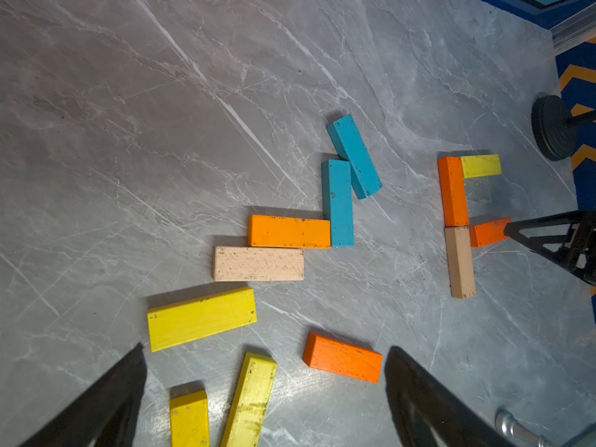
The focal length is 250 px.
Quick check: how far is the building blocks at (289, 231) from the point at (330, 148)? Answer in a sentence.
The distance from the building blocks at (289, 231) to the point at (330, 148) is 11 cm.
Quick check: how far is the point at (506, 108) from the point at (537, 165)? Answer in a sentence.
The distance from the point at (506, 108) to the point at (537, 165) is 11 cm.
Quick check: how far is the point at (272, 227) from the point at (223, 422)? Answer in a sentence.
The distance from the point at (272, 227) to the point at (223, 422) is 17 cm.
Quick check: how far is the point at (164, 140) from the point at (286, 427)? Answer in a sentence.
The distance from the point at (164, 140) to the point at (286, 427) is 28 cm.
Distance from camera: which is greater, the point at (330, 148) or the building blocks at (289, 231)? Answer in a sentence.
Of the point at (330, 148) and the building blocks at (289, 231), the one farther from the camera is the point at (330, 148).
